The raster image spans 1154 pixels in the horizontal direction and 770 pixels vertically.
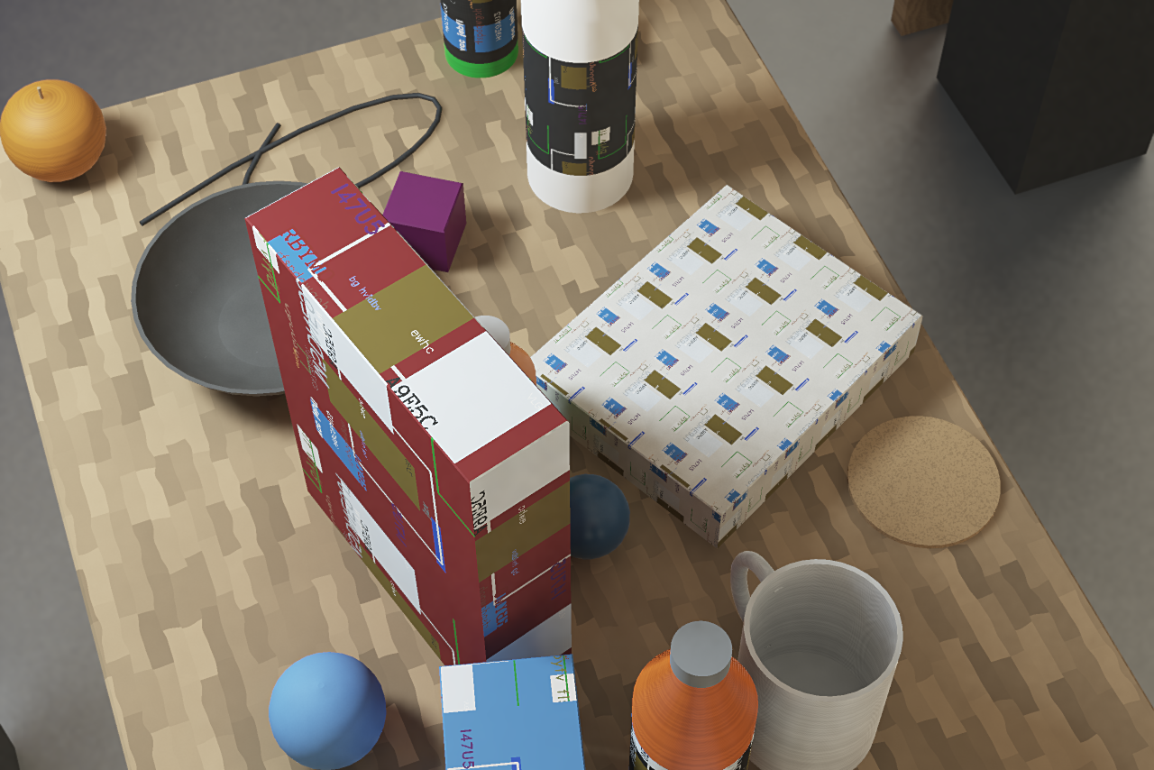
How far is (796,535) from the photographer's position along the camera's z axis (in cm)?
118.1

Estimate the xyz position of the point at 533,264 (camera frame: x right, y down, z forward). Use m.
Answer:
(-0.030, -0.083, 1.304)

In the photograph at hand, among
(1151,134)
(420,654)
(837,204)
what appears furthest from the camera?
(1151,134)

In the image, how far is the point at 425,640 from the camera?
3.739 feet

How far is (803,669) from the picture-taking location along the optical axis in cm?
112.4

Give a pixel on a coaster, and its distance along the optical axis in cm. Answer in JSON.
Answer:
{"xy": [923, 481], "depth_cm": 119.8}

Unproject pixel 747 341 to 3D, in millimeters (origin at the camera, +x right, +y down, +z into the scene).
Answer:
(110, -28, 1214)

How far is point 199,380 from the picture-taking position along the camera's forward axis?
1.193 m

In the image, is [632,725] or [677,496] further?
[677,496]

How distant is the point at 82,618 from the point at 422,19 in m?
1.042

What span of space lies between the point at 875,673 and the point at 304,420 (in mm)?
363

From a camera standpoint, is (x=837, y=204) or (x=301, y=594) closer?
(x=301, y=594)

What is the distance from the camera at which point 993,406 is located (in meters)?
2.364

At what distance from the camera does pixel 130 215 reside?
133.0cm

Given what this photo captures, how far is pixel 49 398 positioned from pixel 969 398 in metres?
1.410

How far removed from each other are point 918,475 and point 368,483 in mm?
366

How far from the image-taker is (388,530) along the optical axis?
1.070 metres

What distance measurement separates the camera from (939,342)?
2.421m
